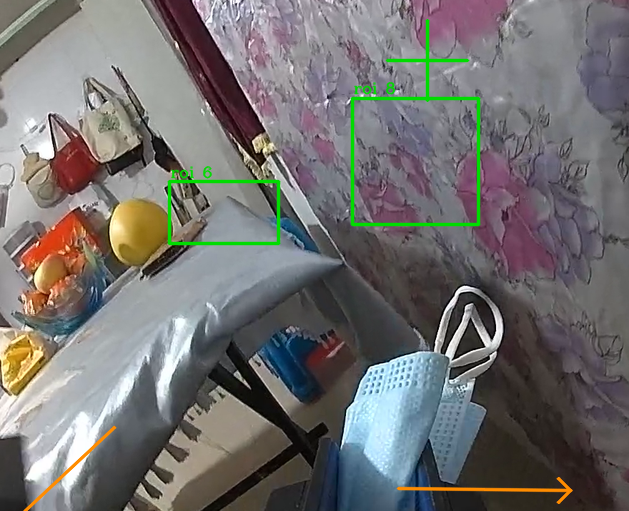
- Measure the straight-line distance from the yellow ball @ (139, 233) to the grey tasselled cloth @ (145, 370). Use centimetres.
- ~58.2 centimeters
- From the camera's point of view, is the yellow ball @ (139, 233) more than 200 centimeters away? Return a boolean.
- false
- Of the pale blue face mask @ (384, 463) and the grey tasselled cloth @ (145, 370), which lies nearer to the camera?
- the pale blue face mask
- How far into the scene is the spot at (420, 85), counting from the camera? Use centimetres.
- ~29.2 centimeters
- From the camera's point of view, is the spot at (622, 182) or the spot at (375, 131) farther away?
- the spot at (375, 131)
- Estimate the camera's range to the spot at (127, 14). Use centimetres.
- ~224.3 centimeters
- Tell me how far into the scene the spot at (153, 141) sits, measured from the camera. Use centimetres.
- ~254.0 centimeters
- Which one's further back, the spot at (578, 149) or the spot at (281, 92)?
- the spot at (281, 92)
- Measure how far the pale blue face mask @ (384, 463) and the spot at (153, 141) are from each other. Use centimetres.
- ~274.5 centimeters
